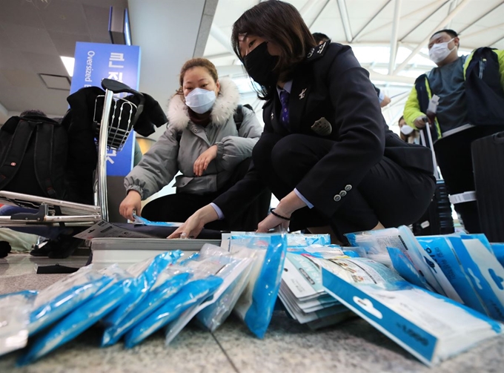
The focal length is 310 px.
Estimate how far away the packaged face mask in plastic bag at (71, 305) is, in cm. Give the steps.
Opposite edges: (18, 363), (132, 275)
Real size: about 12.2 cm
Apparent size = sqrt((132 - 18)^2 + (363 - 275)^2) = 144 px
Depth = focal length * real size / apparent size = 310 * 12.2 / 144 = 26.3 cm
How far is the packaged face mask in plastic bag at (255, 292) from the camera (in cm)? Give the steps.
Opposite edges: (258, 234), (262, 337)
Real size: about 11.6 cm
Apparent size = sqrt((262 - 258)^2 + (337 - 234)^2) = 103 px
Depth = focal length * real size / apparent size = 310 * 11.6 / 103 = 34.9 cm
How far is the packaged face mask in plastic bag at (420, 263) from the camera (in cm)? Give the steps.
Opposite edges: (347, 239), (460, 296)
Real size: about 16.7 cm
Apparent size = sqrt((460 - 347)^2 + (296 - 239)^2) = 127 px
Depth = focal length * real size / apparent size = 310 * 16.7 / 127 = 40.8 cm
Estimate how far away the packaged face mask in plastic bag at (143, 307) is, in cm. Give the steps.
Opposite edges: (101, 342), (188, 272)
Real size: about 10.6 cm
Apparent size = sqrt((188 - 101)^2 + (342 - 272)^2) = 112 px
Depth = focal length * real size / apparent size = 310 * 10.6 / 112 = 29.3 cm
